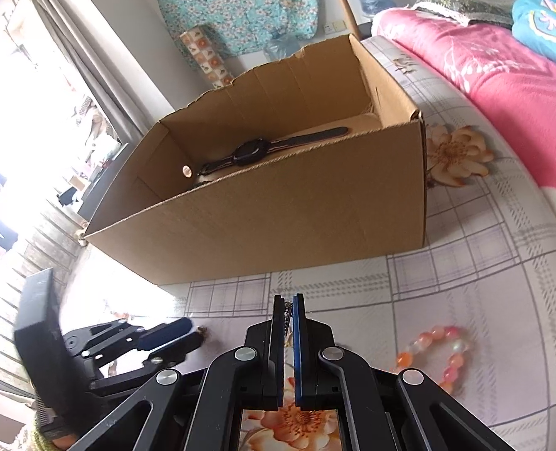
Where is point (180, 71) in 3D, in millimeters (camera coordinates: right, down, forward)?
(-789, -1232, 1658)

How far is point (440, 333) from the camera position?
0.405 ft

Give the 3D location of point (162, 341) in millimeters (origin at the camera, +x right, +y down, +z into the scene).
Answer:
(-105, 102, 194)

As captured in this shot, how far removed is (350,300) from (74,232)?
8.856 feet

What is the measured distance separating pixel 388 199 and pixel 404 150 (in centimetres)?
3.5

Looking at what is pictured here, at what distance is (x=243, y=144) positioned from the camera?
35.5 cm

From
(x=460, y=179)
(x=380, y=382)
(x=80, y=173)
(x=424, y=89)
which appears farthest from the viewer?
(x=80, y=173)

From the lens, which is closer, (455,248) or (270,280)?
(455,248)

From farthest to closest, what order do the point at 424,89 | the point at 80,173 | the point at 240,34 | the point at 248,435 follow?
the point at 240,34 > the point at 80,173 > the point at 424,89 > the point at 248,435

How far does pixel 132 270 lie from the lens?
253mm

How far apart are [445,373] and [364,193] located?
4.70 inches

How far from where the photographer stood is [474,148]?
174 mm

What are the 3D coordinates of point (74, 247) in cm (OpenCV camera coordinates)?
(-199.3, 17.2, 190.2)

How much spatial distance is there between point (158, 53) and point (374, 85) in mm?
1972

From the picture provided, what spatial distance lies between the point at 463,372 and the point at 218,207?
17.9 cm

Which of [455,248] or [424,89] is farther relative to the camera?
[424,89]

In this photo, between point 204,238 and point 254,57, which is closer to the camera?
point 204,238

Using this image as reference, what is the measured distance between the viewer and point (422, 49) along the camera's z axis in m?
0.343

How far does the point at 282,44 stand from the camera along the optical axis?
1.513m

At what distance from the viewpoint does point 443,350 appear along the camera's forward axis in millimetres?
118

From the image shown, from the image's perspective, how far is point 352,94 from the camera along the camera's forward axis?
280 millimetres

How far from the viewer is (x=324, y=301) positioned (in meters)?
0.183

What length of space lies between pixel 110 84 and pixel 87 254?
139.0 centimetres
